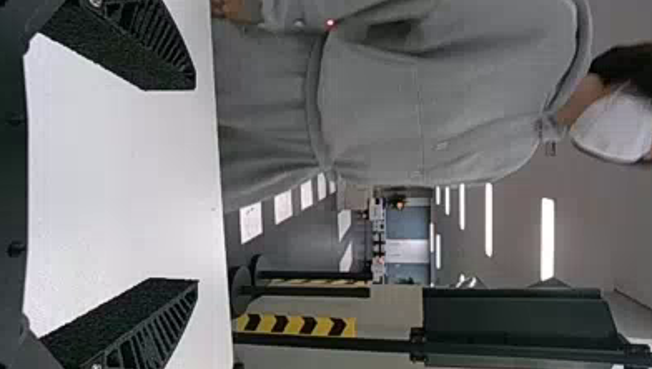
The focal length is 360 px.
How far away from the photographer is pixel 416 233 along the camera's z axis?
43.335 feet

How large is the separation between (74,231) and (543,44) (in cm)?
72.4

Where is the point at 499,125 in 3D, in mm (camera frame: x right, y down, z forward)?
(332, -113, 684)

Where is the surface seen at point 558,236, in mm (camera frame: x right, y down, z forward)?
(2348, 531, 3609)

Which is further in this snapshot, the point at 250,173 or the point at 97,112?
the point at 250,173

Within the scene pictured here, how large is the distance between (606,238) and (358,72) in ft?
10.108

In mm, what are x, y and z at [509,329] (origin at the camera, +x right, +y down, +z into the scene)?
(743, 590, 1446)

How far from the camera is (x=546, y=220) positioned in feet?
12.580

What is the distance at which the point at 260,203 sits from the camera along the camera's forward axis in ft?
9.279

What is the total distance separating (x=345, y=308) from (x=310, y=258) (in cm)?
199.5

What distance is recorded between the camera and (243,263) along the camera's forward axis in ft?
8.391

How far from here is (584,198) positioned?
3.112 meters

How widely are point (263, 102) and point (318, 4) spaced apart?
0.698 ft

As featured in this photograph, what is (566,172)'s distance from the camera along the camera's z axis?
11.227 ft

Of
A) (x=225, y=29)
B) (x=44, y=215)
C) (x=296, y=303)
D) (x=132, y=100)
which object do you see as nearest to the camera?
(x=44, y=215)

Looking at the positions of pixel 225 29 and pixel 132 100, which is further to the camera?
pixel 225 29

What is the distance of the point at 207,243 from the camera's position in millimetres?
594

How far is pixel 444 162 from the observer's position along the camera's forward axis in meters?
0.715

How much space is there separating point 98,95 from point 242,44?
393 mm

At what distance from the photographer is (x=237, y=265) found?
2.456 m

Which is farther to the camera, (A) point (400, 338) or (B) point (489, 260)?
(B) point (489, 260)

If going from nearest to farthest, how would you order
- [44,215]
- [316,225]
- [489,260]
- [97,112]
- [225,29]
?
[44,215], [97,112], [225,29], [316,225], [489,260]

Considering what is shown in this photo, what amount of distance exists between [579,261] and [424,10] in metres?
3.459
